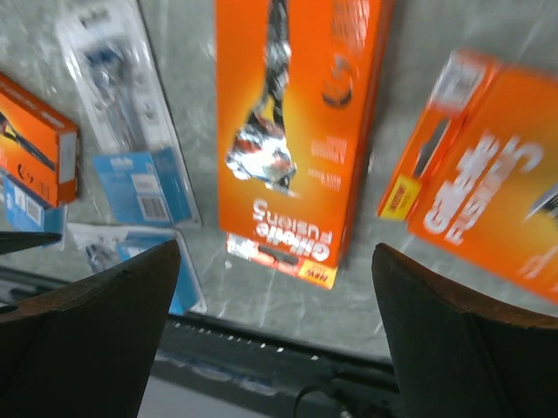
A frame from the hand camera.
Input: What's the distance to the point at <493, 322> from the camera position?
Output: Close to 6.4 cm.
Input: is the point at <173, 399> closer than 90 cm to the camera
Output: yes
Input: Does the point at <334, 403> lie farther from the camera than the point at <398, 26>?
Output: yes
Input: What's the straight distance from the point at <173, 399> over to the point at <493, 322>?
Output: Just about 54.3 cm.
Input: Say the depth of the point at <310, 360>.
Output: The point at <310, 360> sits about 33.1 cm away.
Input: Kindly provide the distance between the point at <119, 205> and the point at <310, 360>.
Output: approx 23.8 cm
